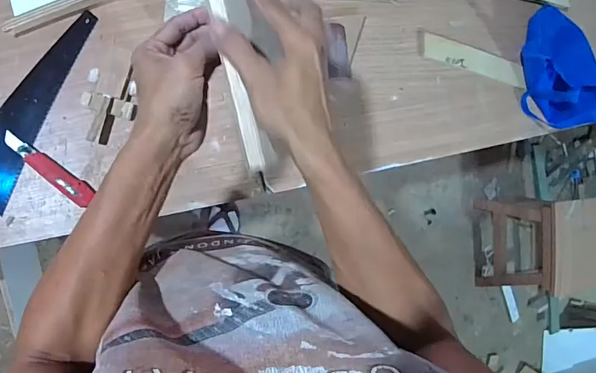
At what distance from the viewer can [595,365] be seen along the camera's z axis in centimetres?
168.8

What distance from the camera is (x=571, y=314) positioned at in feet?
5.888

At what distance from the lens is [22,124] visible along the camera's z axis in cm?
61.3

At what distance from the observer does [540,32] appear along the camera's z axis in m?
0.848

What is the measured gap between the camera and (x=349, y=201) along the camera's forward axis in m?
0.367

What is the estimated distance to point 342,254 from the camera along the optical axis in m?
0.390

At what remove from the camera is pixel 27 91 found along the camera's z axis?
2.029 feet

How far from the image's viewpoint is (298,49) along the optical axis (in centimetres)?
34.9

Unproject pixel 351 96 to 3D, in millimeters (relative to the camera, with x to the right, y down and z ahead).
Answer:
(93, -152, 768)

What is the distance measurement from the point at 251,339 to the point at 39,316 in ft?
0.598

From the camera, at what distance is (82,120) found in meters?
0.646

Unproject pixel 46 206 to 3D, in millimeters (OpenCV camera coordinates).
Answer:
(-386, 31, 630)

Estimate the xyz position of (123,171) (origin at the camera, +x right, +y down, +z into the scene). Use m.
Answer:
(-0.139, -0.012, 0.345)

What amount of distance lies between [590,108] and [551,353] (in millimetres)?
1542
